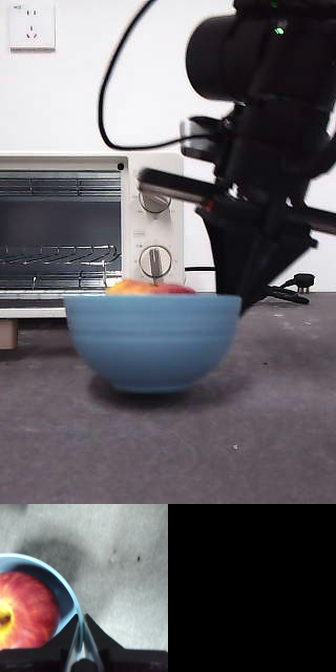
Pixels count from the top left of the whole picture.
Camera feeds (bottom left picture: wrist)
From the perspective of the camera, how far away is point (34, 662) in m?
0.05

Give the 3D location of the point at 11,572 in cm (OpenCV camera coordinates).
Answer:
(-6.1, -1.3, 13.2)

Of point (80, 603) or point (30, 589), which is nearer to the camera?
point (30, 589)

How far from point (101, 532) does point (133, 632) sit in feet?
0.36

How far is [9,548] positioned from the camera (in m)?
0.17

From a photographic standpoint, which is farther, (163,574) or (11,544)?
(11,544)

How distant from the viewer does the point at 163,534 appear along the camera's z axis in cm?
14.8

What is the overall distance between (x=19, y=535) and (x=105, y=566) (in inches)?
3.89

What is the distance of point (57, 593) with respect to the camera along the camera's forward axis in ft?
0.50

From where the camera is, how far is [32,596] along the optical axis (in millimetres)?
121

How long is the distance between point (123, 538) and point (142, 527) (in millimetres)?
19

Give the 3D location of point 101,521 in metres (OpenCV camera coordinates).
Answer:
(0.017, -0.065, 0.155)

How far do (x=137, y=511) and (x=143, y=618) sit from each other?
0.341ft

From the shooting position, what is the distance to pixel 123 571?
15.9 centimetres

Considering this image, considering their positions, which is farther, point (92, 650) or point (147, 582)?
point (147, 582)

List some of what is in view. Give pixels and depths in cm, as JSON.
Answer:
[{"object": "apple", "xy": [13, 613], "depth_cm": 11.7}]

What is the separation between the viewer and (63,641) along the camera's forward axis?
8.6cm

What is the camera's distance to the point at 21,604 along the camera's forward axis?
11.8 centimetres
